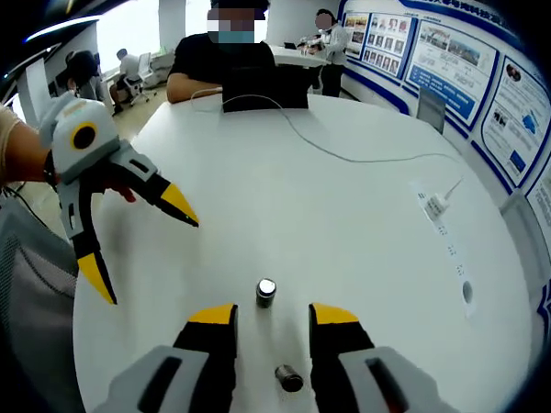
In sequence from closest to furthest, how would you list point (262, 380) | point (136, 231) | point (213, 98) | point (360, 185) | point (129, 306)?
point (262, 380) < point (129, 306) < point (136, 231) < point (360, 185) < point (213, 98)

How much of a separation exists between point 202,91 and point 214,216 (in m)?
0.478

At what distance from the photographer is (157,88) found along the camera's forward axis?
2754mm

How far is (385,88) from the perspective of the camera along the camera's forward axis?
2107 millimetres

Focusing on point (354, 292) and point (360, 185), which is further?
point (360, 185)

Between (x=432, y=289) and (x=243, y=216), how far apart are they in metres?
0.286

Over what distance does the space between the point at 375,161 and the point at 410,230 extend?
0.164 m

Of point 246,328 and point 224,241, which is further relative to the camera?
point 224,241

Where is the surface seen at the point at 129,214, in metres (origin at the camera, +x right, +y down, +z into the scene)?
(-0.211, 0.009, 0.221)

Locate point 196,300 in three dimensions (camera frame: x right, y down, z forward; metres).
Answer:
(-0.080, 0.094, 0.167)

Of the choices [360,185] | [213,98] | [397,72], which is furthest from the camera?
[397,72]

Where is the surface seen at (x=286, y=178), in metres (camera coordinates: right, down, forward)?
(0.017, -0.042, 0.288)

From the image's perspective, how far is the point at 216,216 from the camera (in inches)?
9.25

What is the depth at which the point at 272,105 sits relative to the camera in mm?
451

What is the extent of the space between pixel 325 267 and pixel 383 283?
0.078 m

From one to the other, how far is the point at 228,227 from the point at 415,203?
32.1 cm

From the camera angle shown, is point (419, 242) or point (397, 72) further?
point (397, 72)

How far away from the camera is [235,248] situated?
0.210 m

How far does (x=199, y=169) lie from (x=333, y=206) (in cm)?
21.2

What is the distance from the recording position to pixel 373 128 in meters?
0.463

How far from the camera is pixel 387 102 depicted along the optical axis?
2149mm

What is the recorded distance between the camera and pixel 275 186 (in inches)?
10.85

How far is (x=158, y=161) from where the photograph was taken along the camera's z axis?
29.5 centimetres
